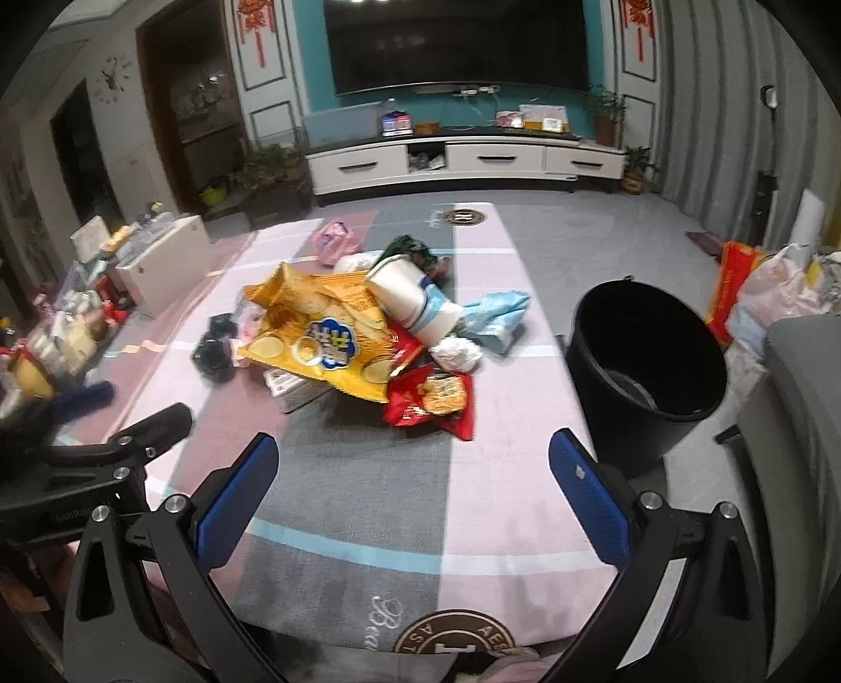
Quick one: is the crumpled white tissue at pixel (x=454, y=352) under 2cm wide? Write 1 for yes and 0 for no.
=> 0
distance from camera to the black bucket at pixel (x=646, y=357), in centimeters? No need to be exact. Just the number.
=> 41
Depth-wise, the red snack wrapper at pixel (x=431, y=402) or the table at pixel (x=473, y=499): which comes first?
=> table
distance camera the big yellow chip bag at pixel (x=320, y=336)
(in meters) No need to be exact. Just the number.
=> 0.23
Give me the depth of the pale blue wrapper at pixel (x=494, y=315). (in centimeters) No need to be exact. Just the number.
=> 31
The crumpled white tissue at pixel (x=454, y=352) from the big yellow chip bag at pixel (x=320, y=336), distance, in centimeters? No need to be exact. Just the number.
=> 12
